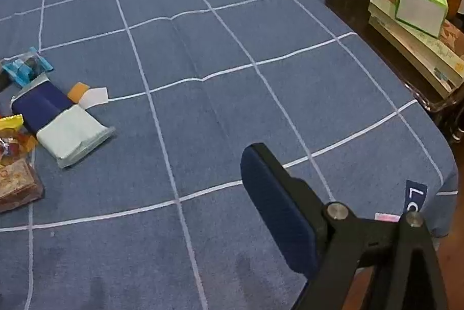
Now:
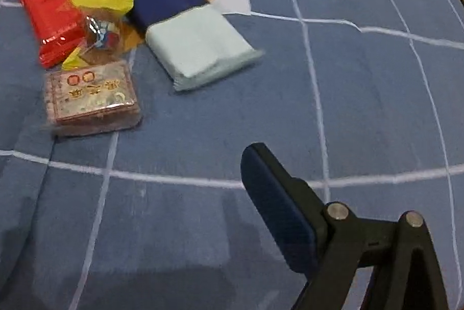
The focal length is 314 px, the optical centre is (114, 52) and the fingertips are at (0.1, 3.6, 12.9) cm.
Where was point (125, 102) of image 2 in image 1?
[27, 183]
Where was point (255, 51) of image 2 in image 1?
[108, 129]
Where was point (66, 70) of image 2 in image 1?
out of view
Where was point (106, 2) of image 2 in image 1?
[6, 124]
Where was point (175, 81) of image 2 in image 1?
[58, 163]
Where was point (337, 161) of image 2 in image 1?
[184, 185]
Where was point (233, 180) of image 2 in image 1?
[109, 214]
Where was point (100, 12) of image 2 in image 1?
[3, 132]
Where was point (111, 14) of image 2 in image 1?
[9, 132]
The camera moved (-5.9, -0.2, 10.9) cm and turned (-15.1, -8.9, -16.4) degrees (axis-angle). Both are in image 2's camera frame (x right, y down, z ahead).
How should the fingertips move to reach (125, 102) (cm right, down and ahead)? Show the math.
In image 1: (27, 183)
Lens distortion: too large to triangulate
Depth by eye ≈ 16.3 cm
Right of the camera = (x − centre x) × depth / focal length = (125 − 114) × 16.3 / 314 = 0.6 cm
Down from the camera = (y − centre y) × depth / focal length = (102 − 52) × 16.3 / 314 = 2.6 cm
Offset = (right, down, depth) − fingertips = (0.6, 2.6, 16.3) − (0.1, 3.6, 12.9) = (0.5, -1.0, 3.4) cm
Between the fingers? no
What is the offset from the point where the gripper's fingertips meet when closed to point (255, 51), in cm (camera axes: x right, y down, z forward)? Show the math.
In image 1: (108, 129)
Lens distortion: too large to triangulate
Depth by eye ≈ 18.6 cm
Right of the camera ≈ 9.0 cm
Down from the camera ≈ 0.0 cm
Offset = (right, down, depth) − fingertips = (9.0, 0.0, 18.6) − (0.1, 3.6, 12.9) = (8.9, -3.6, 5.7) cm
Between the fingers? no
